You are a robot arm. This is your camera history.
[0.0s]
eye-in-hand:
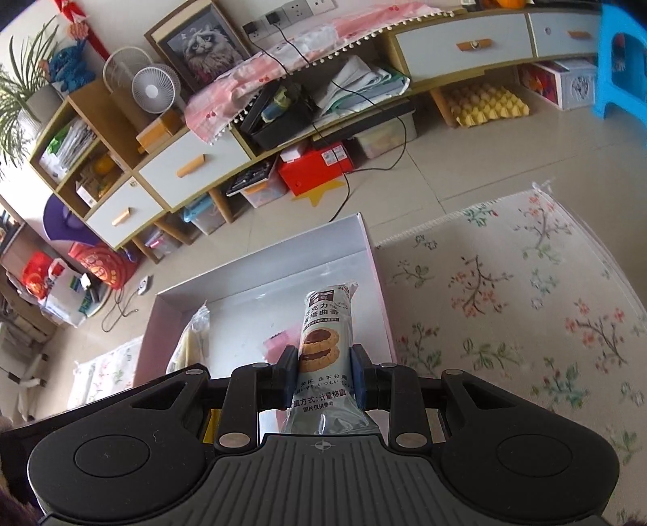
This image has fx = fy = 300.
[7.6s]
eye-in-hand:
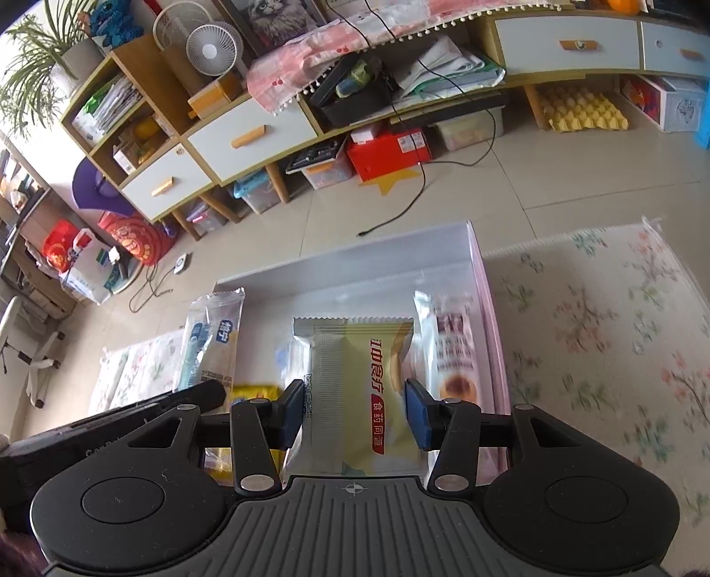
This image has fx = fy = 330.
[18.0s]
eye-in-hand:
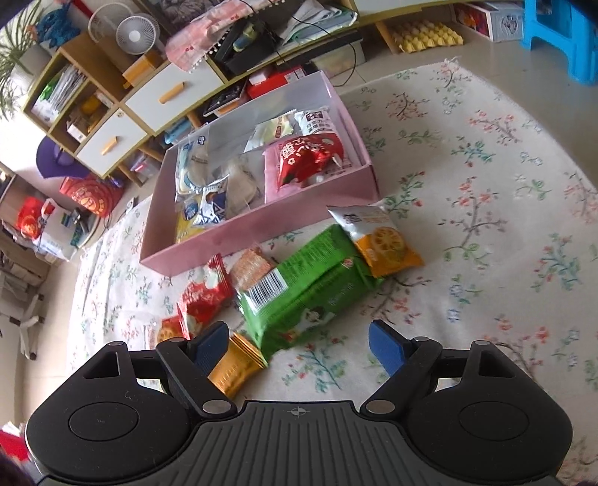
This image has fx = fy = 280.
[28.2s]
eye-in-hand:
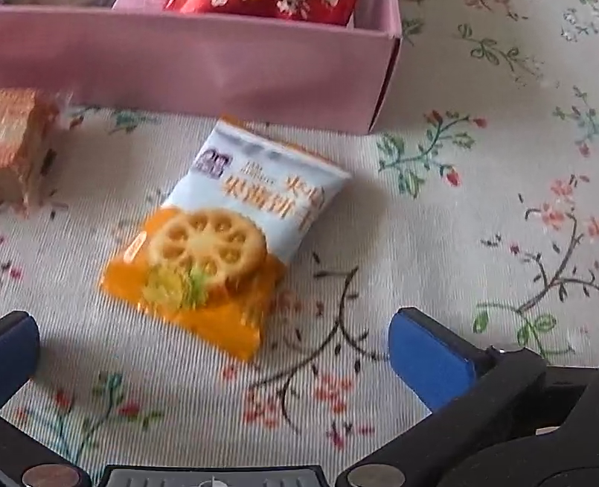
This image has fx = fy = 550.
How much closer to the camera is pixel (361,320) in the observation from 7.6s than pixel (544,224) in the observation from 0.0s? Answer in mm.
64 millimetres
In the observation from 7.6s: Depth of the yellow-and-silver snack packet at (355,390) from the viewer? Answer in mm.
Around 128 millimetres
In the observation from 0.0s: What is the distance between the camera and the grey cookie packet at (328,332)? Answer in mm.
Around 130 millimetres
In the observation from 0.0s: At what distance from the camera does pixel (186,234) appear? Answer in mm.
Around 1146 millimetres
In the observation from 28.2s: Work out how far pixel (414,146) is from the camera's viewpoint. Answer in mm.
Around 195 millimetres
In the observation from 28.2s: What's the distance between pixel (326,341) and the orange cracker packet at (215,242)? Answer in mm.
Around 42 millimetres
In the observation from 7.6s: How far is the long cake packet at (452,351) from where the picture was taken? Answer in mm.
Around 201 millimetres
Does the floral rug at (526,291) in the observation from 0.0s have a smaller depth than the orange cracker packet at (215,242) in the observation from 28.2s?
No
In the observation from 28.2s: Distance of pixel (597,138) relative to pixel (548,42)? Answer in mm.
Around 61 millimetres
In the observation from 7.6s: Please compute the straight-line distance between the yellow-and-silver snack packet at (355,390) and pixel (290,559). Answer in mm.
Around 90 millimetres
